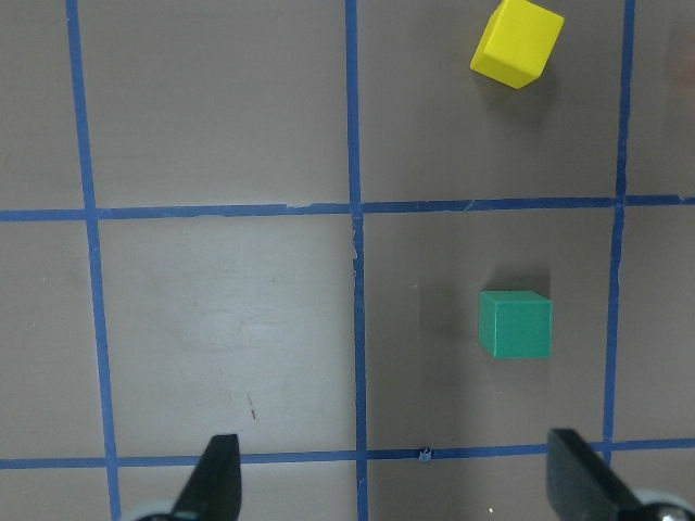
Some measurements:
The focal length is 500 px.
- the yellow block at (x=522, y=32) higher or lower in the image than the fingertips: higher
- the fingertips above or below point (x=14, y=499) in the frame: above
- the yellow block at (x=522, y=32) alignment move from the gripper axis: right: 12.1 cm and up: 21.1 cm
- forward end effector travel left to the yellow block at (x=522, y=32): 25.1 cm
